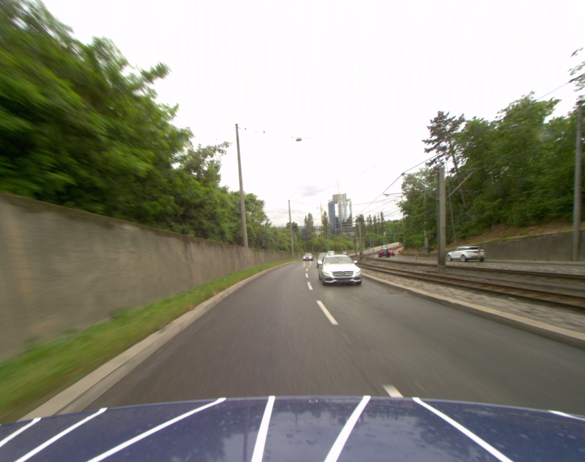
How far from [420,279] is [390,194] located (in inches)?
233

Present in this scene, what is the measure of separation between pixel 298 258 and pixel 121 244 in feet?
159

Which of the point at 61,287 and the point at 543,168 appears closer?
the point at 61,287

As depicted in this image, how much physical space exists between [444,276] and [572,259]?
14473 millimetres

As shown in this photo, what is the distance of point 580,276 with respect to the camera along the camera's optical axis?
41.2 feet

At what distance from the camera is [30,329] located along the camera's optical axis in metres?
3.68

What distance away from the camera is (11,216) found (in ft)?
12.4

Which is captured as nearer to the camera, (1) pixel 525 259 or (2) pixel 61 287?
(2) pixel 61 287

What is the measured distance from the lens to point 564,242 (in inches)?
941

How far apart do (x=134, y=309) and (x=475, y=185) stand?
159ft

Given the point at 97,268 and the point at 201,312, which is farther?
the point at 201,312

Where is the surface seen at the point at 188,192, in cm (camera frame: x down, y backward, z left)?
(-188, -1383, 524)

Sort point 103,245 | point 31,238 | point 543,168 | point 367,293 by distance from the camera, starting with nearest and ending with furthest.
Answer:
point 31,238 → point 103,245 → point 367,293 → point 543,168

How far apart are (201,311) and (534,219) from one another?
1357 inches

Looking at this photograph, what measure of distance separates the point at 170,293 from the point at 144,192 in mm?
4723

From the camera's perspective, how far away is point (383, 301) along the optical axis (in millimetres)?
9211

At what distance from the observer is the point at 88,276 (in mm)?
5080

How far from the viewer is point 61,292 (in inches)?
172

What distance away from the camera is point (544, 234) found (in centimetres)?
2581

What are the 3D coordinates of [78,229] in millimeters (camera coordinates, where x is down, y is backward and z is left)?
(-21, -5094, 4106)

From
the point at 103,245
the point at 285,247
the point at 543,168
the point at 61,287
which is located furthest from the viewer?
the point at 285,247

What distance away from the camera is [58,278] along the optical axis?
4381 mm

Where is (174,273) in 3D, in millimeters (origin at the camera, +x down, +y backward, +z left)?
(1453, -9200, 4059)
